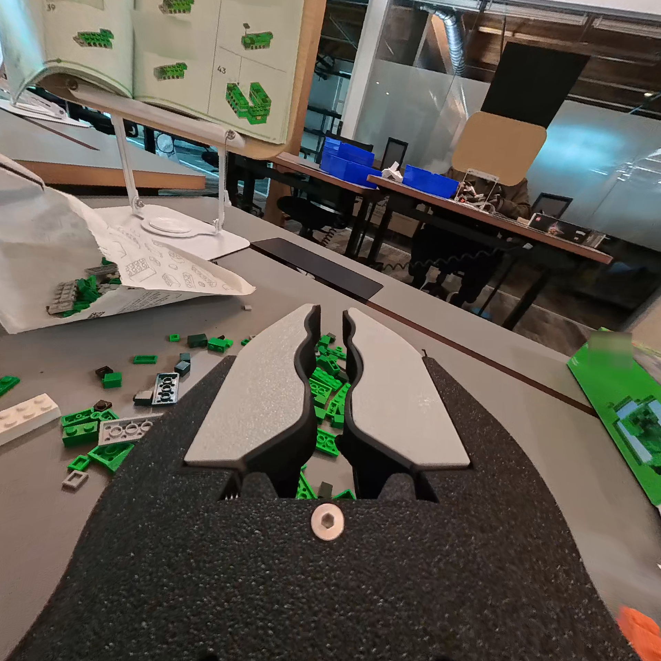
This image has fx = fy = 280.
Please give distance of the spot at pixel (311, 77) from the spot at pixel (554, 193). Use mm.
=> 2652 mm
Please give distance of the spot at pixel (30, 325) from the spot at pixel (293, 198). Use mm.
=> 2401 mm
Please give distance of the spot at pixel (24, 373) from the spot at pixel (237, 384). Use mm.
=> 225 mm
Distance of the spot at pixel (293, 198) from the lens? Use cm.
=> 235.6 cm
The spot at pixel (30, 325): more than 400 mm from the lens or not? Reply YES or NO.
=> NO
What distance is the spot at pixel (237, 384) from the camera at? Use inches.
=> 3.3 in
